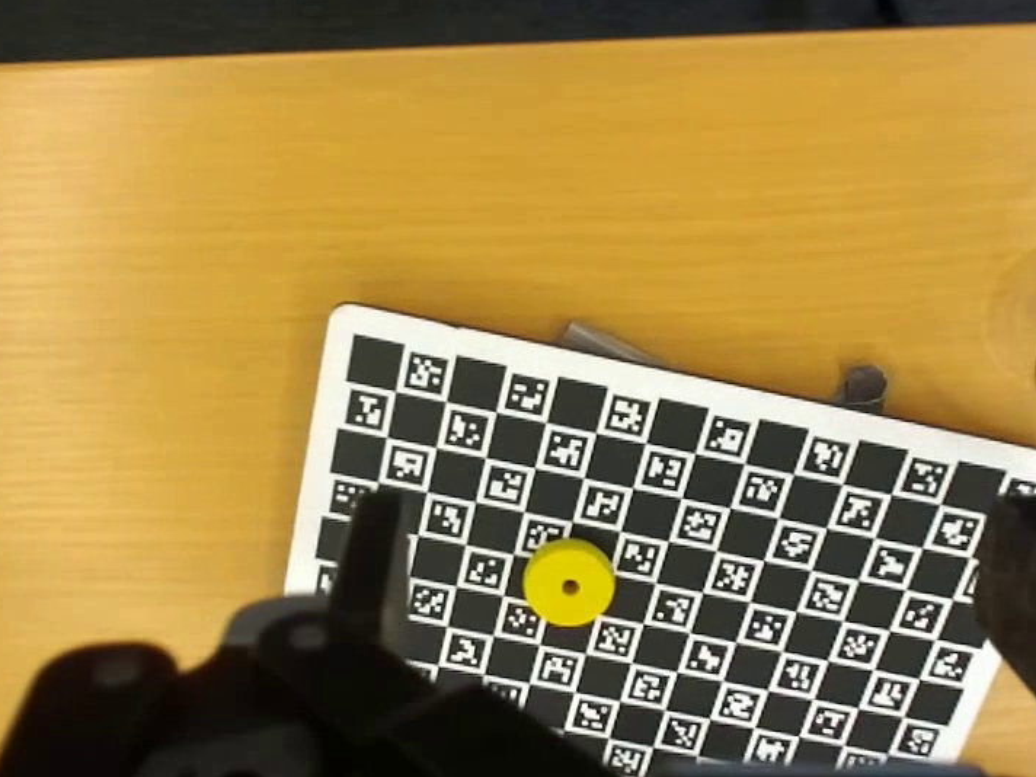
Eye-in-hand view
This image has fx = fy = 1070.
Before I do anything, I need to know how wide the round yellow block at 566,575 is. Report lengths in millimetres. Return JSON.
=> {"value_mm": 36}
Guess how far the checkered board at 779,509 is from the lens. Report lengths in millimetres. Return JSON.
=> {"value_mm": 427}
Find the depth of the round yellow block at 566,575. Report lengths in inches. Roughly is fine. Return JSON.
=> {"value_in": 17}
